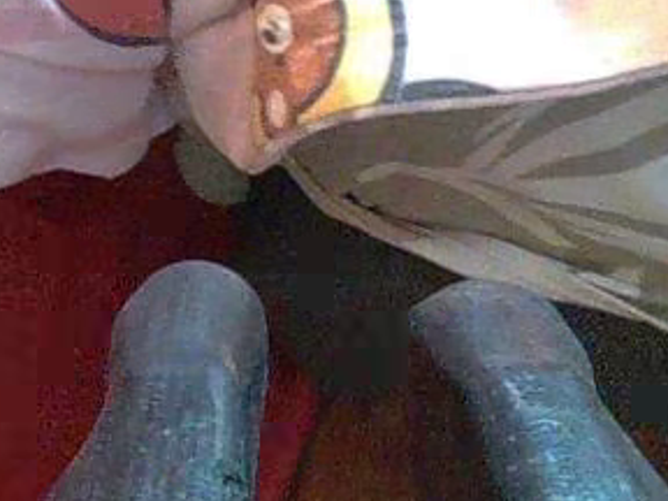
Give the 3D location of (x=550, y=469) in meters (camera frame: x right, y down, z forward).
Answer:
(0.015, 0.015, 0.065)

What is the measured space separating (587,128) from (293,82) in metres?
0.107

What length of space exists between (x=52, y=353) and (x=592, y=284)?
0.792 ft

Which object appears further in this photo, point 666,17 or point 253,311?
point 666,17

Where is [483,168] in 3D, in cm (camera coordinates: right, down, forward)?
(5.1, -2.8, 33.2)

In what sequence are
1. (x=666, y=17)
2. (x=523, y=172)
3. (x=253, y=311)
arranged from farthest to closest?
(x=523, y=172) > (x=666, y=17) > (x=253, y=311)

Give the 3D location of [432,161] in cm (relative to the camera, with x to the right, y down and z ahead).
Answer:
(3.4, -3.1, 34.0)

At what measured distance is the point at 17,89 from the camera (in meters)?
0.276

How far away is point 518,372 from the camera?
0.077 metres

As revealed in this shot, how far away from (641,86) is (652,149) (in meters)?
0.035

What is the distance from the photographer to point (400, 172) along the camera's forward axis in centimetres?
36.0

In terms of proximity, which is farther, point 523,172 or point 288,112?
point 523,172

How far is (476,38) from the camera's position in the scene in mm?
232

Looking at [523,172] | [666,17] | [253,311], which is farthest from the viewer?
[523,172]

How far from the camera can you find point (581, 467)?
0.213 ft

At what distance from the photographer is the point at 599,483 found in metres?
0.064

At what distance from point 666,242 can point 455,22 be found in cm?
15.5

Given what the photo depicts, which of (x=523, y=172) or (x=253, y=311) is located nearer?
(x=253, y=311)

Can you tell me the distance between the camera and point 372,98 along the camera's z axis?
8.94 inches

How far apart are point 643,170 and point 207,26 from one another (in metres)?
0.149

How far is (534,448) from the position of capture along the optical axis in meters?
0.067

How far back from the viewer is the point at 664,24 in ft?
0.746
